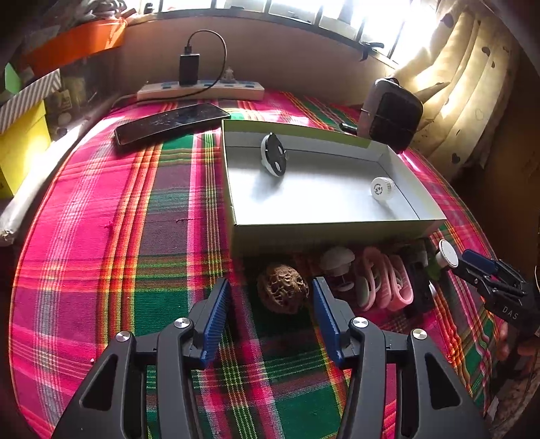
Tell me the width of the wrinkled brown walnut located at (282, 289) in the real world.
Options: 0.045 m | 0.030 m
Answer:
0.030 m
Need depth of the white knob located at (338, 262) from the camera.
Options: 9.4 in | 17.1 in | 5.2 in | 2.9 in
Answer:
5.2 in
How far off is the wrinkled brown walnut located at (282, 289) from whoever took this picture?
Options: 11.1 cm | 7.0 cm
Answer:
11.1 cm
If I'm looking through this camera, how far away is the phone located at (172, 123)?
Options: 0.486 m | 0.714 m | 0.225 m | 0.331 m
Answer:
0.225 m
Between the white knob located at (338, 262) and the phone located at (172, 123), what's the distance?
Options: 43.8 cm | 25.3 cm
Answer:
25.3 cm
